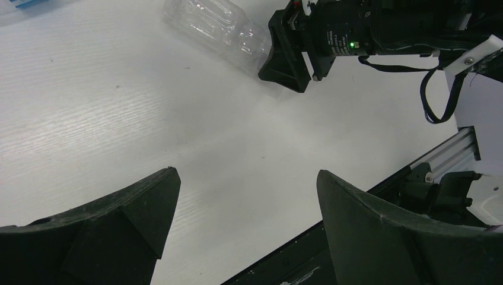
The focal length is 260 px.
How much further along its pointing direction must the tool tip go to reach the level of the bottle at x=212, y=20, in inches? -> 11.3 in.
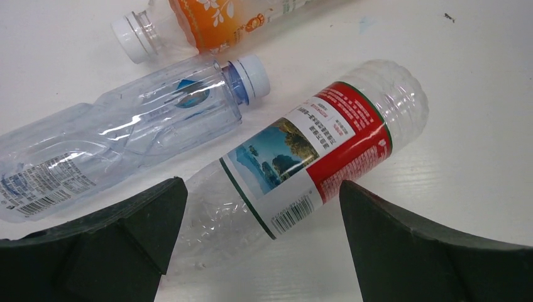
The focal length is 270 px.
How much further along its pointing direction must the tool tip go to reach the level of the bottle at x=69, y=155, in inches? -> 0.5 in.
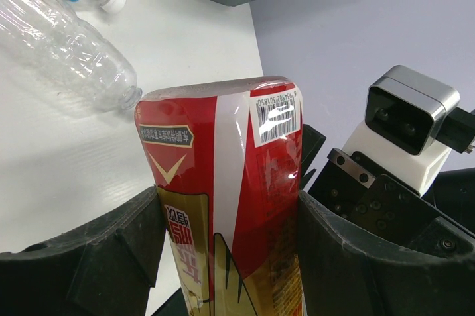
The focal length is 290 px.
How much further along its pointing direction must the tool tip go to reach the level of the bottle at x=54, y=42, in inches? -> 6.6 in.
